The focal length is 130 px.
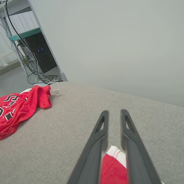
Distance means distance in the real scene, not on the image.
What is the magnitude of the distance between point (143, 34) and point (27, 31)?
1.472m

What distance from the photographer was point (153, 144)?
0.209 metres

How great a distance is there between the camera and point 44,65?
6.163ft

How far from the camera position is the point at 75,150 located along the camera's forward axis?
248 mm

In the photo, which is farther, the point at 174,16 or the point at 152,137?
the point at 174,16

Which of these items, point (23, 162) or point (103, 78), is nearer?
point (23, 162)

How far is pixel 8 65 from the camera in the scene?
7.719ft

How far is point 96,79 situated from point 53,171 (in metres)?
0.658

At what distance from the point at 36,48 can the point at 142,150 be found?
6.283 ft

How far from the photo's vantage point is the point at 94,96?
0.408 m

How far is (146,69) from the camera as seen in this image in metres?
0.554

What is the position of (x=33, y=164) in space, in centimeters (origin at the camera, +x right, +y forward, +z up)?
(-11.2, 25.2, -14.0)

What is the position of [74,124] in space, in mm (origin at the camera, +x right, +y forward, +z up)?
(-43, 311, -80)

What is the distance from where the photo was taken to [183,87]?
18.83 inches

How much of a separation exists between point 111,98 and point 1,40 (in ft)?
8.566

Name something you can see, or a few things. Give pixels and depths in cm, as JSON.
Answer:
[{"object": "garment", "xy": [113, 169], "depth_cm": 14.0}]

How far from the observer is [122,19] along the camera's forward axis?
51.3cm

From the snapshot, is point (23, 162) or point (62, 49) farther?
point (62, 49)
